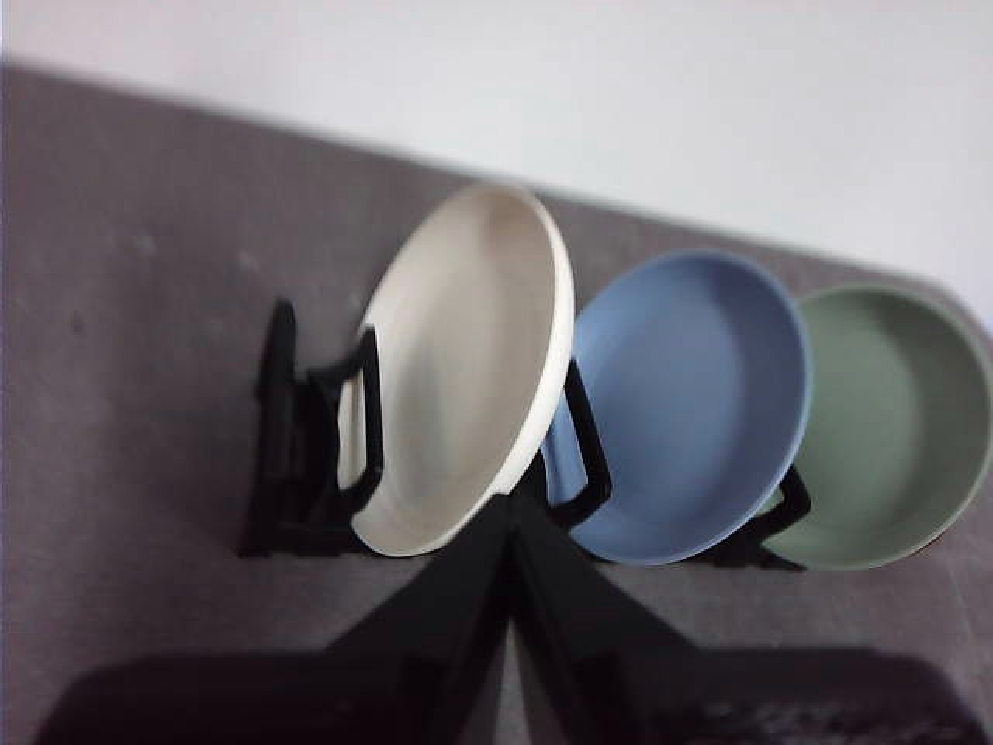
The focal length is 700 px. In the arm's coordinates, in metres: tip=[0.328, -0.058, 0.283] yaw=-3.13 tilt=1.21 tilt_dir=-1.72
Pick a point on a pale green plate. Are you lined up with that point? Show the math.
Pale green plate: at (894, 450)
Spot straight below the gripper: below the image
Error right in the image ≈ 0.333 m
Error up in the image ≈ 0.240 m
Image right, in the arm's axes = (cos(yaw), sin(yaw)) = (cos(-3.13), sin(-3.13)) = (-1.000, -0.012)
Image up, in the arm's axes = (-sin(yaw), cos(yaw)) = (0.012, -1.000)
Move = error right · image right + error up · image up = 0.333 · (-1.000, -0.012) + 0.240 · (0.012, -1.000) = (-0.330, -0.244) m
Target = tip + move = (0.328, -0.058) + (-0.330, -0.244) = (-0.002, -0.302) m
Length of the move = √((-0.330)² + (-0.244)²) = 0.410 m
Lined up (within 0.02 m)? 0.410 ≥ 0.02, so no
